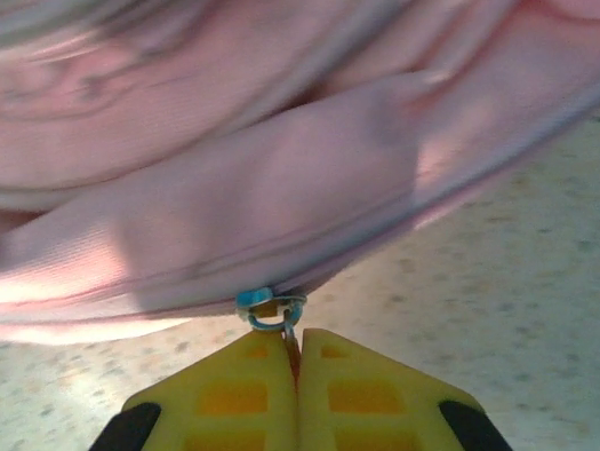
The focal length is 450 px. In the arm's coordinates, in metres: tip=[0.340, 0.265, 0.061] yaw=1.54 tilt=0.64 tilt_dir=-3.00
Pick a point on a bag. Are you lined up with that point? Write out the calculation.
Bag: pixel (192, 108)
Spot straight below the gripper: (317, 324)
Offset right in the picture ≈ -0.022 m
Offset up in the picture ≈ 0.052 m
Picture right, in the arm's axes = (cos(yaw), sin(yaw)) = (cos(1.54), sin(1.54)) = (0.031, 1.000)
Picture up, in the arm's axes = (-sin(yaw), cos(yaw)) = (-1.000, 0.031)
Move = offset right * picture right + offset up * picture up = -0.022 * (0.031, 1.000) + 0.052 * (-1.000, 0.031) = (-0.053, -0.020) m
Goal = tip + move = (0.340, 0.265) + (-0.053, -0.020) = (0.287, 0.245) m
Distance to move = sqrt((-0.053)^2 + (-0.020)^2) = 0.057 m
Lined up (within 0.02 m)? 0.057 >= 0.02, so no
